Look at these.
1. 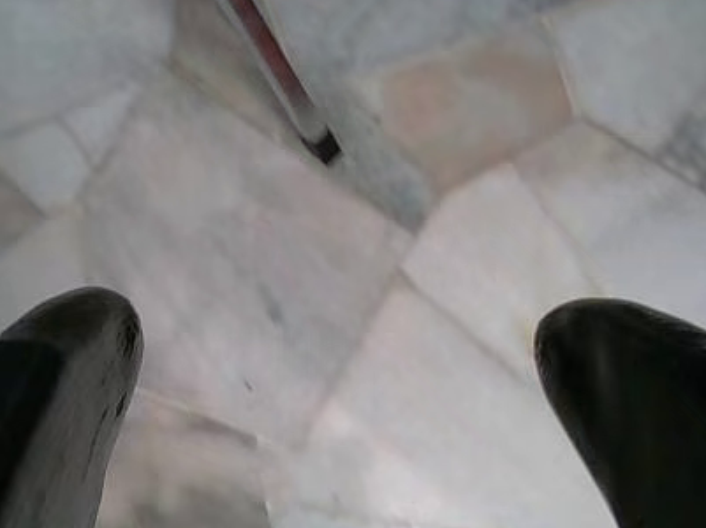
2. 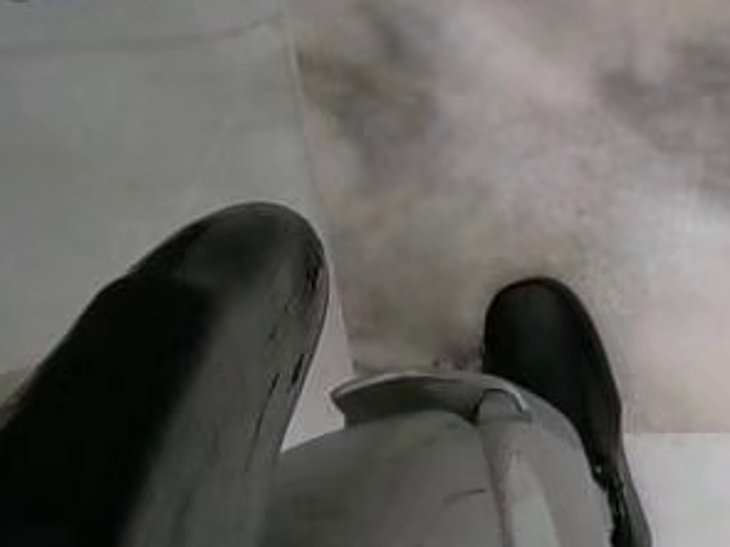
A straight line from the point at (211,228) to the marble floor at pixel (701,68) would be 561 millimeters long.
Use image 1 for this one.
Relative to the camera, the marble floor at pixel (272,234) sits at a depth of 689 millimeters.
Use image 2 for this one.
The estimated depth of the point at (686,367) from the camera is 603 millimeters.
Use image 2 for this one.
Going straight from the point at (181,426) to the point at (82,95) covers 656 millimeters.
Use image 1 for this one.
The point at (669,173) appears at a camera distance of 724 millimeters.
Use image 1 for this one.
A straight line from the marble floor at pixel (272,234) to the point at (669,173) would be 389 millimeters long.
